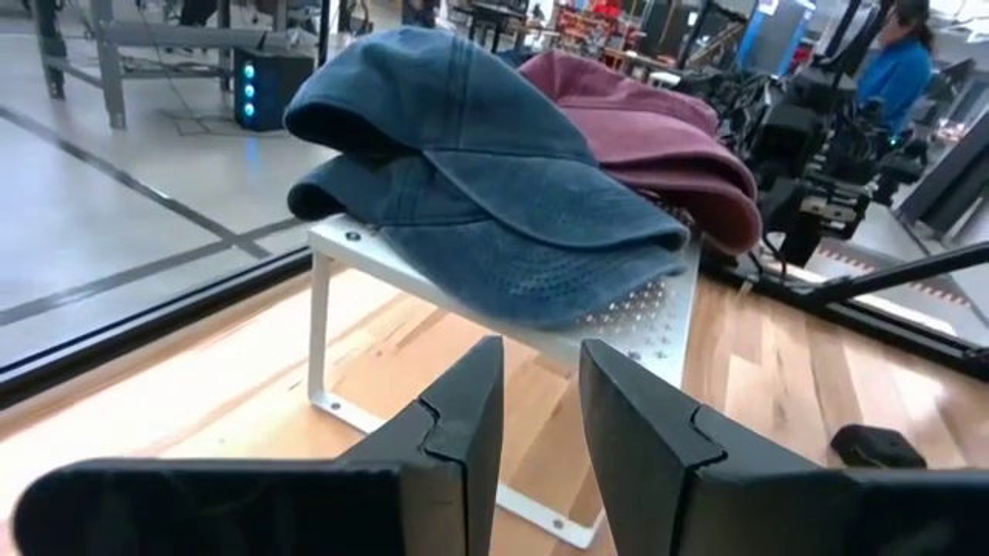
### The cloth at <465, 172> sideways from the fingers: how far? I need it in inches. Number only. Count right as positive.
-1.2

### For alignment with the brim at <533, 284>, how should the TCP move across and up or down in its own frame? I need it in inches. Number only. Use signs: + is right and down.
0.3, 1.5

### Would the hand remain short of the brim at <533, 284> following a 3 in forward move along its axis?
yes

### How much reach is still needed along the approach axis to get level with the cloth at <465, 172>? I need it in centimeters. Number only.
21.7

